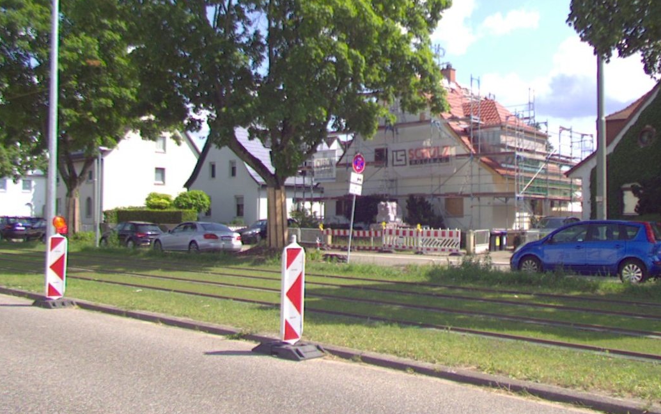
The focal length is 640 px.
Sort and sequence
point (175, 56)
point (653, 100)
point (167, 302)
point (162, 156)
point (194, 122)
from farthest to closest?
point (162, 156), point (653, 100), point (194, 122), point (175, 56), point (167, 302)

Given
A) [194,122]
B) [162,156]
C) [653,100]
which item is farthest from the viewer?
[162,156]

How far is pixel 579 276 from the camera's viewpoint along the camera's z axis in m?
13.8

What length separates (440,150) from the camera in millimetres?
33504

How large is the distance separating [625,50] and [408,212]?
73.7 ft

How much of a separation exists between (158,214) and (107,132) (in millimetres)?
11315

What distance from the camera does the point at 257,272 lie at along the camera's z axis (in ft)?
62.3

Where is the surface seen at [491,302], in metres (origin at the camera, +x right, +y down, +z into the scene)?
(2.98, 1.72, 11.55)

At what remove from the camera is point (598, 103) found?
72.6ft

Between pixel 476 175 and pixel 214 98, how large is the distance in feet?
50.4

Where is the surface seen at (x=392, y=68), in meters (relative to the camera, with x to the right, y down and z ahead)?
(2.10, -4.54, 21.31)

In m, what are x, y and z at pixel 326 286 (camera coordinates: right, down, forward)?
(-0.06, 1.77, 14.78)

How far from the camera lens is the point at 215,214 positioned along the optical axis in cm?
4986

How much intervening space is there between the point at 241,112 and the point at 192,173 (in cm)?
4387

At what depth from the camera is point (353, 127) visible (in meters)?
25.1

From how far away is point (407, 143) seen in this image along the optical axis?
36470mm

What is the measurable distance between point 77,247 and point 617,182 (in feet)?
81.0

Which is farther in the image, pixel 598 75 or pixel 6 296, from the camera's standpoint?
pixel 598 75

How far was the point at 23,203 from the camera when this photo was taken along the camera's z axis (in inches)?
3282

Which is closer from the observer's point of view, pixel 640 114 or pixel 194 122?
pixel 194 122

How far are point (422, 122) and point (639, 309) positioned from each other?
2481 centimetres

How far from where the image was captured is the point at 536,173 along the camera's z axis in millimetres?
32349
